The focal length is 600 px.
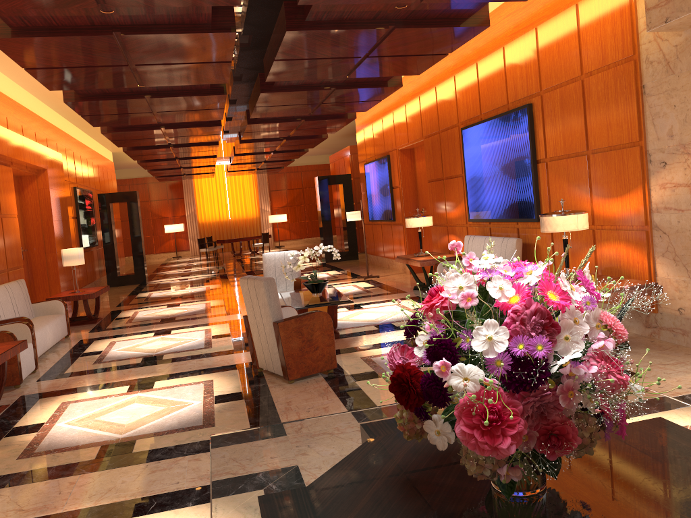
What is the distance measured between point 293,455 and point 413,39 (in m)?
5.50

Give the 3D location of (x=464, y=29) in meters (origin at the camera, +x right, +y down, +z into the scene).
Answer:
(1.26, -2.18, 6.32)

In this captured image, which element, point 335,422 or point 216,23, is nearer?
point 335,422

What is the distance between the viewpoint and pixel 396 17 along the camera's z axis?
6003mm

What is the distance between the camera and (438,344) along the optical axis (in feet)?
4.44

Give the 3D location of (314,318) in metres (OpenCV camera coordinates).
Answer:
(-0.28, 0.76, 5.43)

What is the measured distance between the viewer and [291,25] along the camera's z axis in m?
5.82

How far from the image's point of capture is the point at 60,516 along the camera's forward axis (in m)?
3.22

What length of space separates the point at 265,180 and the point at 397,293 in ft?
62.1

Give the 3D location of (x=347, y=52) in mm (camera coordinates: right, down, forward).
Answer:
(27, -2084, 6837)

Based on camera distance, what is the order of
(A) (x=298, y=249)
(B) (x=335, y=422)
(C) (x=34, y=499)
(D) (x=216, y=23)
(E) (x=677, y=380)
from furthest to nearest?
(A) (x=298, y=249) > (D) (x=216, y=23) > (E) (x=677, y=380) > (C) (x=34, y=499) > (B) (x=335, y=422)

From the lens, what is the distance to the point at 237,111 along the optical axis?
14.9 metres

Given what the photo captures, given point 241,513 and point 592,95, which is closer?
point 241,513

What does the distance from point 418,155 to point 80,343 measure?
24.0ft

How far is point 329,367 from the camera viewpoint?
551 centimetres

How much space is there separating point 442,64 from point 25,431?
26.0 ft

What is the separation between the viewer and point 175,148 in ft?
46.2

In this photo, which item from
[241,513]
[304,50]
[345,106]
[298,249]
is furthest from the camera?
[298,249]

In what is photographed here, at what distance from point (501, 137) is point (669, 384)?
4.37 meters

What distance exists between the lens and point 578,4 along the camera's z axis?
20.6 ft

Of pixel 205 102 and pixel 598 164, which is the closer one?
pixel 598 164

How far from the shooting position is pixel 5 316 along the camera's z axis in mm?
7396

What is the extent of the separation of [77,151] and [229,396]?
11.7 m
